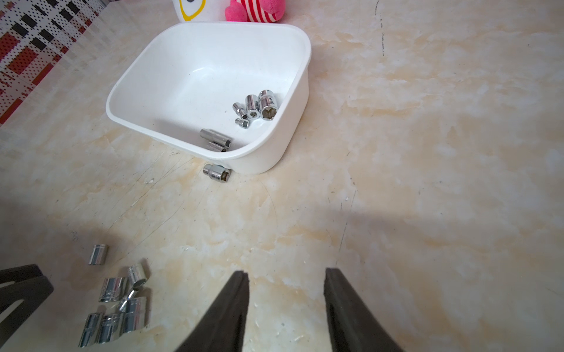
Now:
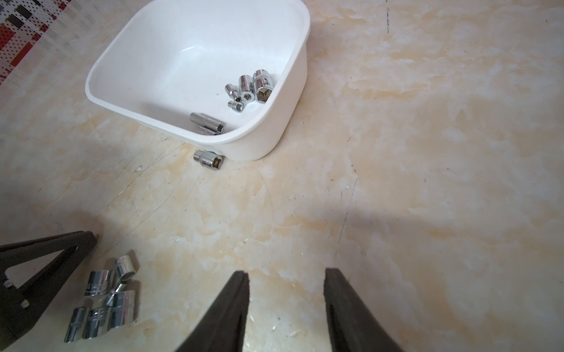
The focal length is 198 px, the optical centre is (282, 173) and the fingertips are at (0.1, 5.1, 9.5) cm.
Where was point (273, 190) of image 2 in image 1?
[278, 201]
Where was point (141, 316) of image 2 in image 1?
[151, 322]
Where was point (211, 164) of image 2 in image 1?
[219, 176]
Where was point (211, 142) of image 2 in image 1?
[221, 158]
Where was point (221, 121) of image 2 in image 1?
[229, 137]
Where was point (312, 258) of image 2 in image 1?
[315, 266]
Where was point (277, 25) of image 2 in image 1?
[281, 50]
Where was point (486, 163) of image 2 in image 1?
[476, 177]
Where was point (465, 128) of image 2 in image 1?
[456, 144]
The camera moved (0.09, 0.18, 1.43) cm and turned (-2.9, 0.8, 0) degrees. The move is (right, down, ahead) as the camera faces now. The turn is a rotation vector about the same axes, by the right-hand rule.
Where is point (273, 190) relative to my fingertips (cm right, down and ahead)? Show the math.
Same point in image 1: (278, 201)
Lens distortion: small
With the camera's turn undone = (278, 201) rotated by (2.9, -0.8, 0) degrees = (275, 191)
Shift in x = 275 − 273 = 2 px, too small to triangulate
Estimated depth ≈ 20.0 cm
Right of the camera = (x − centre x) × depth ÷ focal length = (273 − 282) × 20.0 ÷ 198 = -0.9 cm
Down from the camera = (y − centre y) × depth ÷ focal length = (190 − 173) × 20.0 ÷ 198 = 1.7 cm
From the fingertips = (right, down, depth) − fingertips = (-0.9, 1.7, 20.0) − (0.1, 5.1, 9.5) = (-1.0, -3.4, 10.5) cm
Between the fingers? no
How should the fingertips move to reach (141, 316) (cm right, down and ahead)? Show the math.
Same point in image 1: (151, 322)
Lens distortion: small
With the camera's turn undone = (151, 322) rotated by (2.9, -0.8, 0) degrees = (152, 308)
Shift in x = 152 − 141 = 11 px
Pixels from centre = 152 − 282 = -130 px
Depth = (focal length × move right − pixels from centre × move ahead) ÷ shift = (198 × 0.09 − (-130) × 1.43) ÷ 11 = (17.82 − (-185.9)) ÷ 11 = 203.72 ÷ 11 = 18.5 cm
Right of the camera ≈ -13.3 cm
Down from the camera ≈ 12.5 cm
From the fingertips = (right, down, depth) − fingertips = (-13.3, 12.5, 18.5) − (0.1, 5.1, 9.5) = (-13.4, 7.4, 9.0) cm
Between the fingers? no
